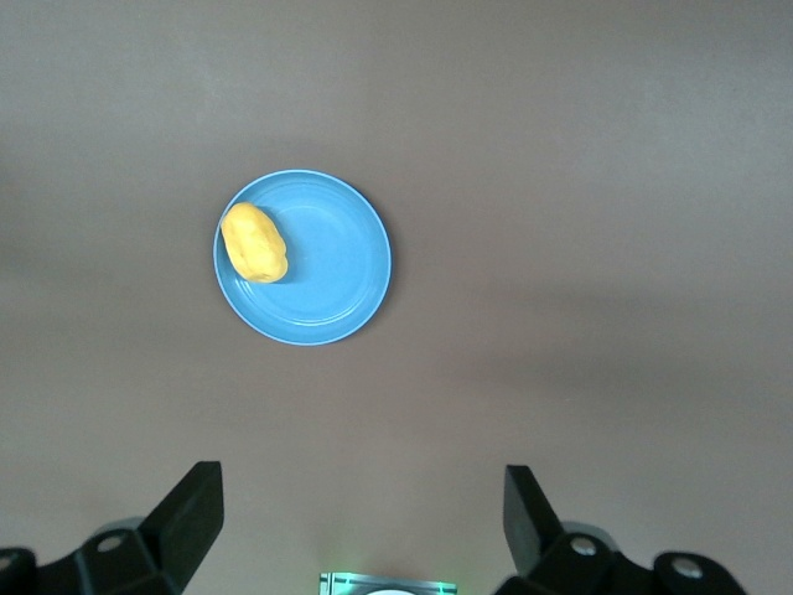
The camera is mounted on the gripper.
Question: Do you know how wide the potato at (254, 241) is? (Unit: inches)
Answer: approx. 2.3in

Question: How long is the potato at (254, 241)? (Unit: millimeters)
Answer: approx. 90mm

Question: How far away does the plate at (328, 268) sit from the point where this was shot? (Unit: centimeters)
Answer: approx. 55.3cm

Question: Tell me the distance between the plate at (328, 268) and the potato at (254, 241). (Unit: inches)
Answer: approx. 3.6in

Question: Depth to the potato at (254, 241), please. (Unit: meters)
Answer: approx. 0.499m

